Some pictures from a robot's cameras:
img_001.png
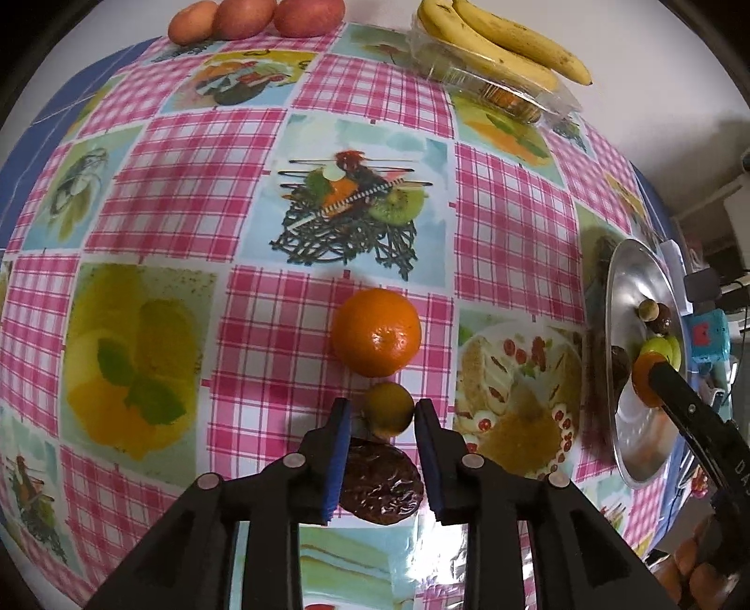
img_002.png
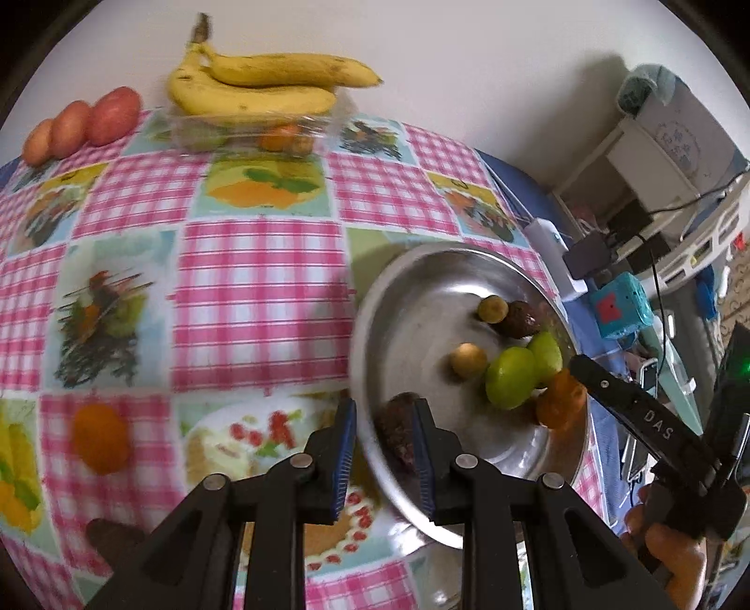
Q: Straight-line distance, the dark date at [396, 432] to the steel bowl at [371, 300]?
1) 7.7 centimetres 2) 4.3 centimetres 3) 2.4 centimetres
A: 1) 7.7 centimetres
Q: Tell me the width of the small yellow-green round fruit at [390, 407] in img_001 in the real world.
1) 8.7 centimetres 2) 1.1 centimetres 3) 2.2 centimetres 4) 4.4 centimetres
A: 3) 2.2 centimetres
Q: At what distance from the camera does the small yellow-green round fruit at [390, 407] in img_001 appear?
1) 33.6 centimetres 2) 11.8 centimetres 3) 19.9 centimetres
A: 2) 11.8 centimetres
